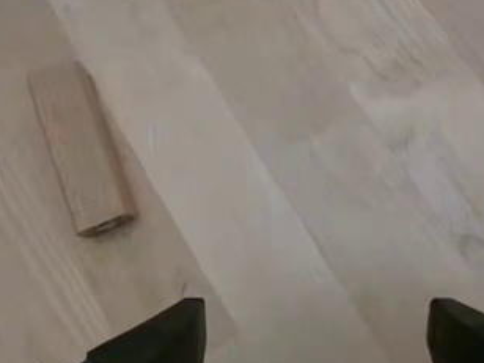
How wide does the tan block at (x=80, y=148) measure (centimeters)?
2.7 centimeters.
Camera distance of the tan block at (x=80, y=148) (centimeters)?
22.0 centimeters.
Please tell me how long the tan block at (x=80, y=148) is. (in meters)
0.080 meters.
